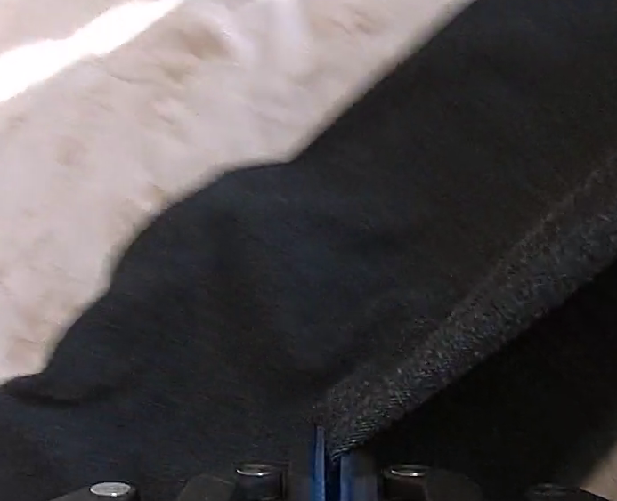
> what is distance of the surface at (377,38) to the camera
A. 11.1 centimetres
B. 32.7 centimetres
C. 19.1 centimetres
B
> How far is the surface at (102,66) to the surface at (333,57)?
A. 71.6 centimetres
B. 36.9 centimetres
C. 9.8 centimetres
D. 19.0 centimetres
D
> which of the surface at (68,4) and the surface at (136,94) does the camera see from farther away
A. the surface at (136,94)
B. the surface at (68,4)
B
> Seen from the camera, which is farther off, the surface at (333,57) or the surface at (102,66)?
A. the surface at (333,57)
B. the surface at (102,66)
B
